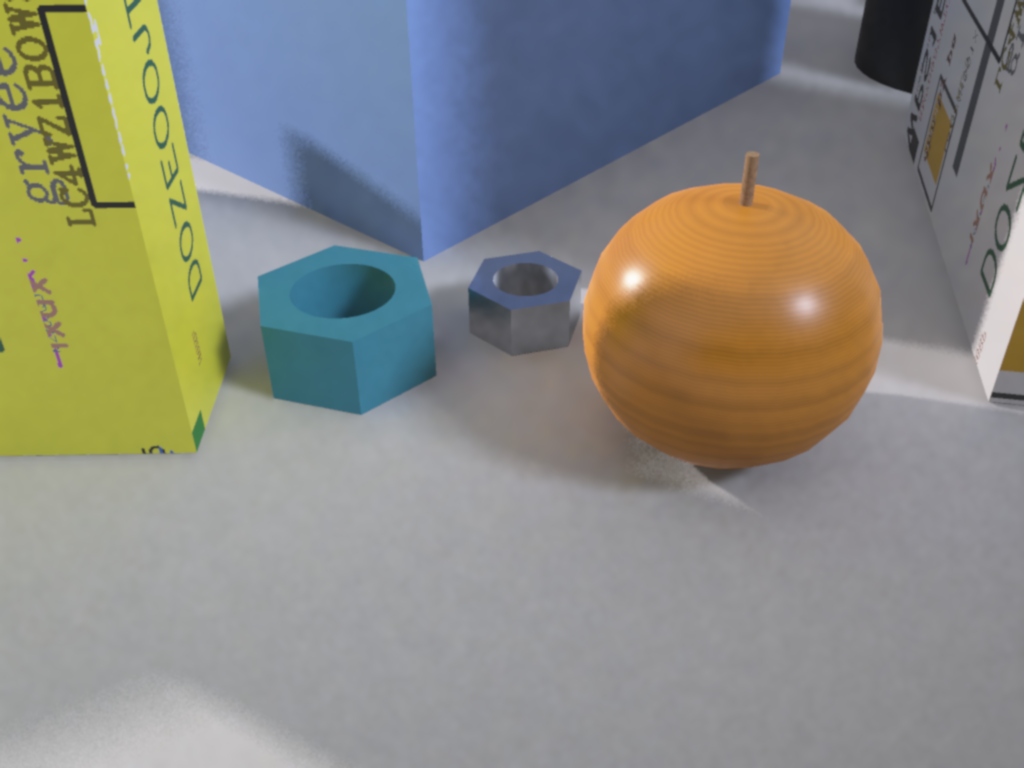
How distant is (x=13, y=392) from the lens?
0.695 ft

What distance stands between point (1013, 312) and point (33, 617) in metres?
0.209

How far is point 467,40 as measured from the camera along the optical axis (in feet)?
0.881

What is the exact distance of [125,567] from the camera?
19.6 centimetres

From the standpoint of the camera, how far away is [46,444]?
0.220m

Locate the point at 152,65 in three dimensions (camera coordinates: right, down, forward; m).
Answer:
(-0.069, -0.061, 0.198)

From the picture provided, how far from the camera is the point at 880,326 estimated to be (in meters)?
0.198

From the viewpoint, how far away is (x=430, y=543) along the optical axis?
20.1 cm

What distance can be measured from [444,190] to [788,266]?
0.126 metres

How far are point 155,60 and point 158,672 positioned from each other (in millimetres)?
115

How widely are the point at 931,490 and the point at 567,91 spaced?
0.163 m

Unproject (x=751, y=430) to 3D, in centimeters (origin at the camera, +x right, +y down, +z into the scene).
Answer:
(4.5, 0.9, 19.0)

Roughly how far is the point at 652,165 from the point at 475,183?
0.076 metres

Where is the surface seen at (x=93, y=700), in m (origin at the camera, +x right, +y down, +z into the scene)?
(-0.070, 0.053, 0.172)

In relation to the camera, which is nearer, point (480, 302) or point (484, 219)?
point (480, 302)

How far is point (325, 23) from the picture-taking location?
0.891 ft

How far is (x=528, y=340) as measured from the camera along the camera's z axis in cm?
25.0

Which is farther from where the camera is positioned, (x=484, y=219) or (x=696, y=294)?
(x=484, y=219)

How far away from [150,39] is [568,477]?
0.120 m

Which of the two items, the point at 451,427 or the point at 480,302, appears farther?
the point at 480,302

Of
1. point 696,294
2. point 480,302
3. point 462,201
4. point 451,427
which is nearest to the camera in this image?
point 696,294

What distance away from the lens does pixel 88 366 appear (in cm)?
20.8

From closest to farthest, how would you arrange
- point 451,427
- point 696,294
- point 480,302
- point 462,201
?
point 696,294, point 451,427, point 480,302, point 462,201
